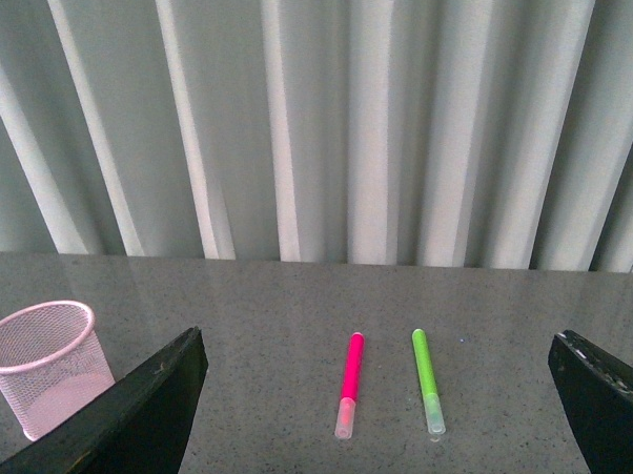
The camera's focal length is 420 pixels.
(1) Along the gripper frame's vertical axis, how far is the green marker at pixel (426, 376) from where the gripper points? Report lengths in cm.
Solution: 26.2 cm down
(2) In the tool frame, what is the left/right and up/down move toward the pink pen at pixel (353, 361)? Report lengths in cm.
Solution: 0.9 cm right, then 26.1 cm down
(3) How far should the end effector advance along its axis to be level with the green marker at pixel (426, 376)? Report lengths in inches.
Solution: Around 9.1 in
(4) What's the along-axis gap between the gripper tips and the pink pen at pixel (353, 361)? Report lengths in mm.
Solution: Around 254 mm
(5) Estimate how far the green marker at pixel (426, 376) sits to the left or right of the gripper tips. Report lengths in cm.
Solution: 8.3 cm right
